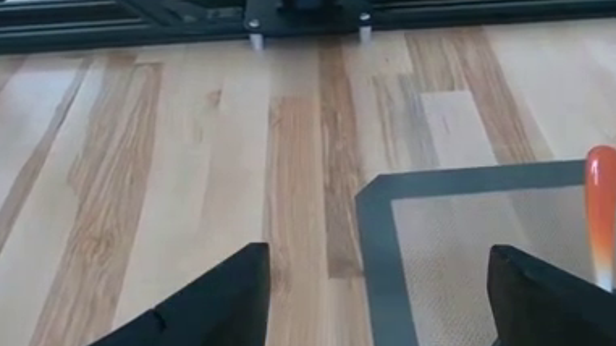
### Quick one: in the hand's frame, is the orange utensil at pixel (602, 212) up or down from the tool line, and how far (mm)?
40 mm down

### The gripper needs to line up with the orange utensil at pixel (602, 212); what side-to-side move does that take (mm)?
109 mm to the right

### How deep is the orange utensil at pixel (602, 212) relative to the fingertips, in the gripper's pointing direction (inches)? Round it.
Approximately 5 in

